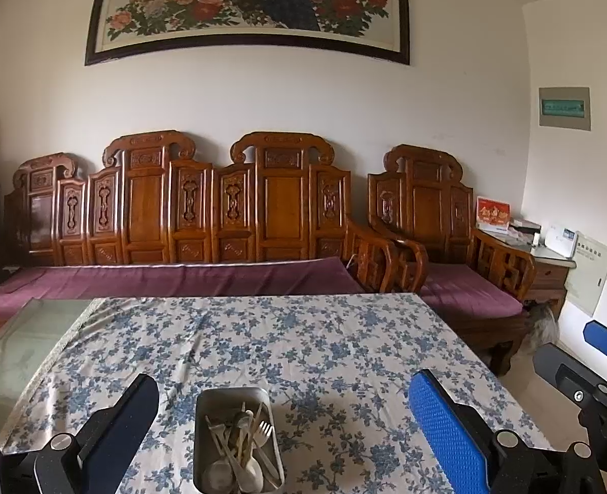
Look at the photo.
Question: Estimate the distance that separates the floral tablecloth at [325, 348] and the carved wooden sofa at [193, 216]. Roughly is fine. Answer in a sentence.
Answer: Measured in 3D, the distance from the floral tablecloth at [325, 348] to the carved wooden sofa at [193, 216] is 1062 mm.

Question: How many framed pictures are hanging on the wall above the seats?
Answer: There is one framed picture above the seats.

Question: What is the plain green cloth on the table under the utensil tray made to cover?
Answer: The cloth covering the table isn't plain green; it is whitish with a blue floral pattern.

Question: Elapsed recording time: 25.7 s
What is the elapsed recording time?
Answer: The elapsed recording time is 25.7 s.

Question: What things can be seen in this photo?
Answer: There is a carved wooden sofa, a matching armchair, a table with a floral cloth, a tray of utensils, a framed picture, a side table and parts of a gripper.

